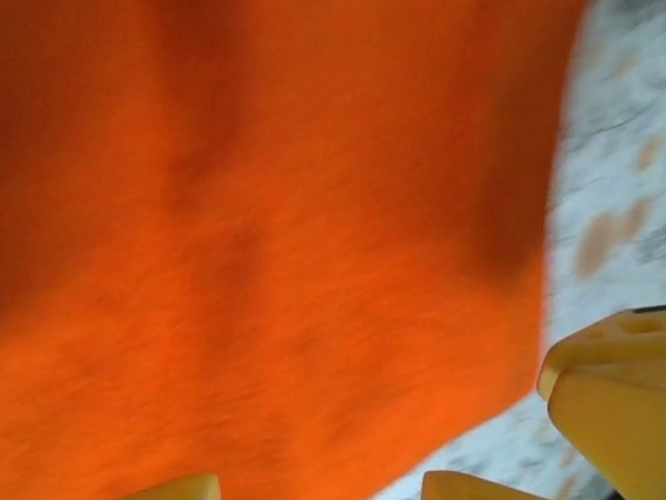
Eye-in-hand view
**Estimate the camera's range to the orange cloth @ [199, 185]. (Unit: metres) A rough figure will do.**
0.14 m

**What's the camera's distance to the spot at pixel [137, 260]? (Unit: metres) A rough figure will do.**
0.13 m

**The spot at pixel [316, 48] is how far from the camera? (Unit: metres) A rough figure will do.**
0.14 m

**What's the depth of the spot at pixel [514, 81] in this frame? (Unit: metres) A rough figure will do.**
0.20 m

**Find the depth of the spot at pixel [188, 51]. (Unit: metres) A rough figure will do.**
0.13 m

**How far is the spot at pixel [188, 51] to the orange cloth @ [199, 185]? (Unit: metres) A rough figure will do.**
0.03 m

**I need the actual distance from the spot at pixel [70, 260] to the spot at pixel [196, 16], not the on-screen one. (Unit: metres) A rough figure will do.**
0.06 m

